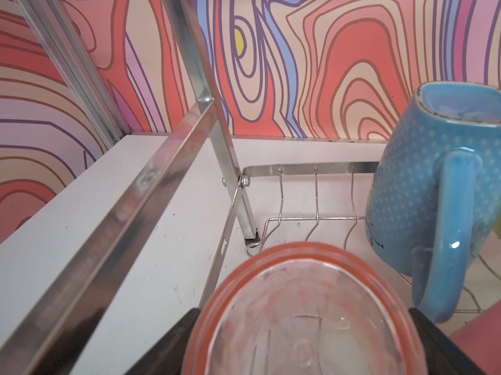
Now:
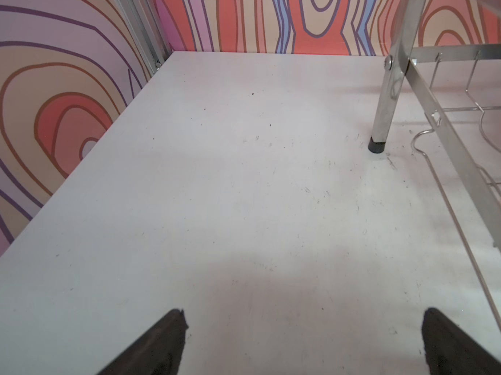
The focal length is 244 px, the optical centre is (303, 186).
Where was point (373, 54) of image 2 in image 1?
[304, 136]
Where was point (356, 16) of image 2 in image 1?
[282, 106]
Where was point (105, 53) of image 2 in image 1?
[59, 141]
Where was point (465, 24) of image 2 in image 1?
[381, 113]
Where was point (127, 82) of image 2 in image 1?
[81, 162]
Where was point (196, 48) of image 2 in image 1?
[152, 129]
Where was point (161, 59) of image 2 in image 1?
[117, 140]
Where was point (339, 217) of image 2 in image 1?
hidden
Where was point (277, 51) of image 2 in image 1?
hidden
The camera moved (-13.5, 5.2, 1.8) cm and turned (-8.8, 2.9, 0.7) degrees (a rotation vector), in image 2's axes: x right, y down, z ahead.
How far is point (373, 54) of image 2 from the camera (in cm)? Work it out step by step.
Match in image 1: (304, 136)
Lens distortion: small, but non-square pixels can throw off triangulation
Depth by eye ≈ 40.2 cm
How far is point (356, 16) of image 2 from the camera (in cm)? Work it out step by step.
Match in image 1: (282, 106)
Lens distortion: small, but non-square pixels can throw off triangulation
Depth by eye ≈ 36.6 cm
